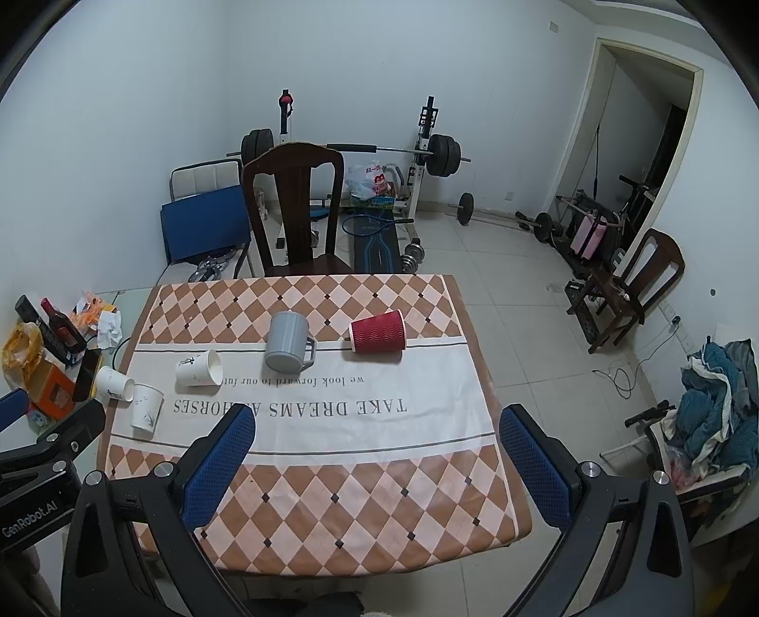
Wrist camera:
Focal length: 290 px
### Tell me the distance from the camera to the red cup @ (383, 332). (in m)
about 0.557 m

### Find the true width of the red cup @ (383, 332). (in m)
about 0.070 m

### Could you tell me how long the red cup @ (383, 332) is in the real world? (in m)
about 0.103 m

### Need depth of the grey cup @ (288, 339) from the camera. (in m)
about 0.516 m

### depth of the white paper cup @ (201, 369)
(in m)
about 0.467 m

